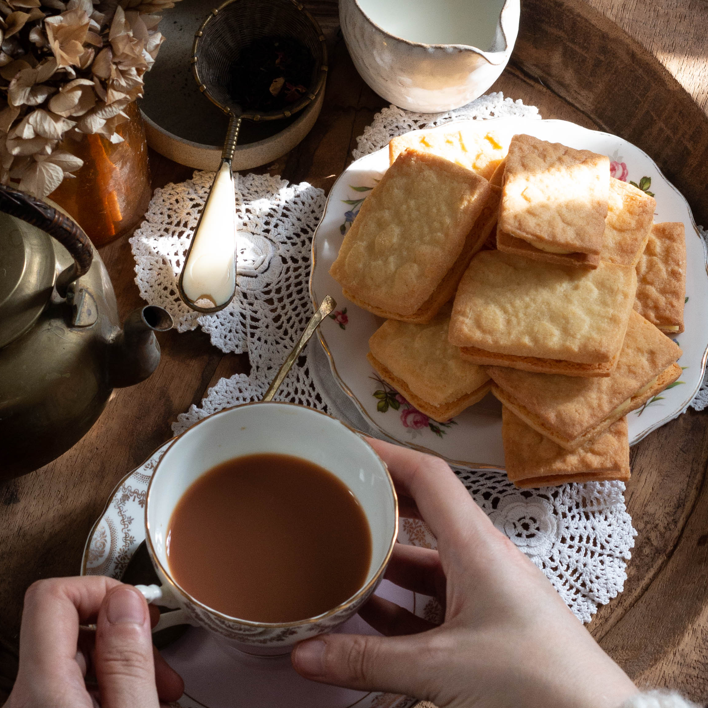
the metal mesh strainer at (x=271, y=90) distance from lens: 58.3 centimetres
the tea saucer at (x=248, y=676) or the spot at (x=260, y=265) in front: The tea saucer at (x=248, y=676)
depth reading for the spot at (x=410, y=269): 53.0 centimetres
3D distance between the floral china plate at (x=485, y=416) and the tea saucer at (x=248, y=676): 14.0 centimetres
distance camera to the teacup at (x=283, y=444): 48.1 centimetres
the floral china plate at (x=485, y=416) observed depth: 54.3 centimetres
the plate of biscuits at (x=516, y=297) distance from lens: 52.9 centimetres
